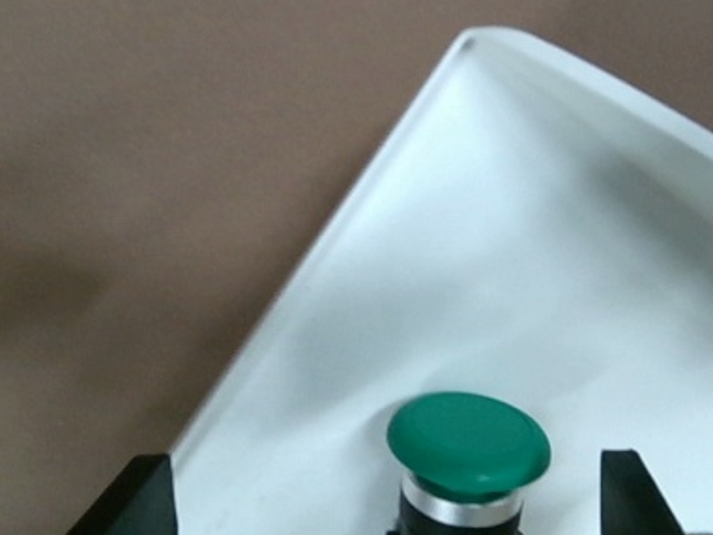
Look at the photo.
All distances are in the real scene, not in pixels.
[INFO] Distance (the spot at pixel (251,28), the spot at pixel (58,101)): 67 mm
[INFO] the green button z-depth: 163 mm
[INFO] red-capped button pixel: not in the image
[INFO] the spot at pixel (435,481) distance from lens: 155 mm
